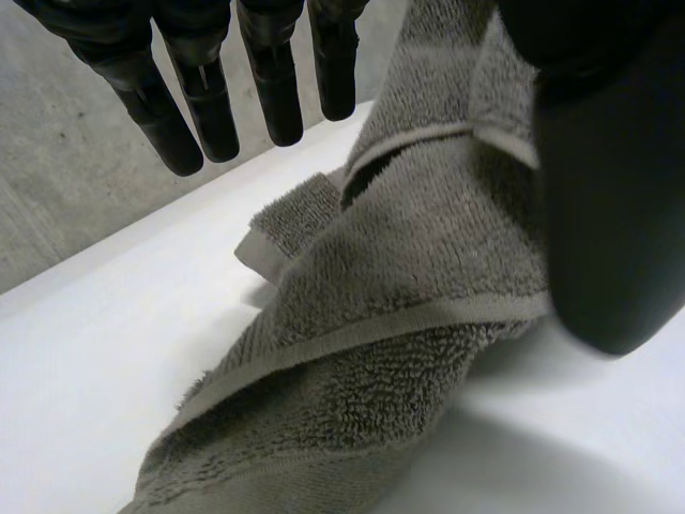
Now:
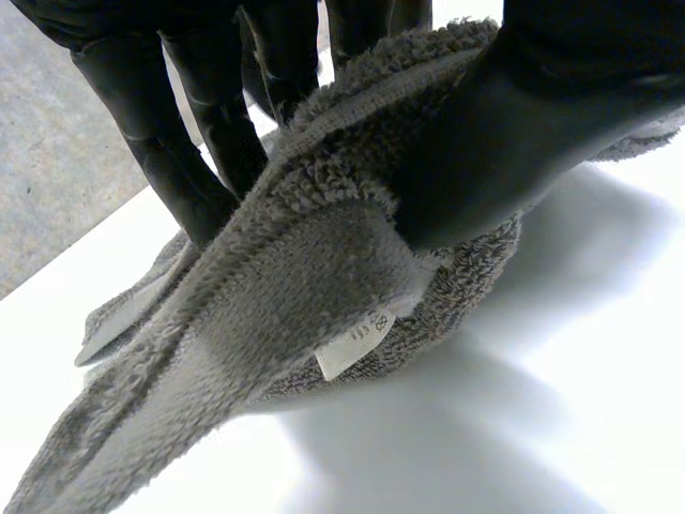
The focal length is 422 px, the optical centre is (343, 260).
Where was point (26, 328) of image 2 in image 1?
out of view
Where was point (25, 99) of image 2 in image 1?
out of view
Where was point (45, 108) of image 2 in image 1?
out of view
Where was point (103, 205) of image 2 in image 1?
out of view
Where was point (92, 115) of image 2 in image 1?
out of view
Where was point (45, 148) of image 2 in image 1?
out of view
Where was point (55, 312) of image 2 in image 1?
out of view
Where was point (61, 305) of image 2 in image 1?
out of view
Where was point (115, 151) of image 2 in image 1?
out of view
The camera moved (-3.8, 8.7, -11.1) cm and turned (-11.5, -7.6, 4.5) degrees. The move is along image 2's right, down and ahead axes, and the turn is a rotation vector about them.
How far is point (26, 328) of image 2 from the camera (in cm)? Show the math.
In image 1: out of view, so can't triangulate
Depth by eye ≈ 53.6 cm
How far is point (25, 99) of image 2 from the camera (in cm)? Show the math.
In image 1: out of view, so can't triangulate
Depth by eye ≈ 61.0 cm
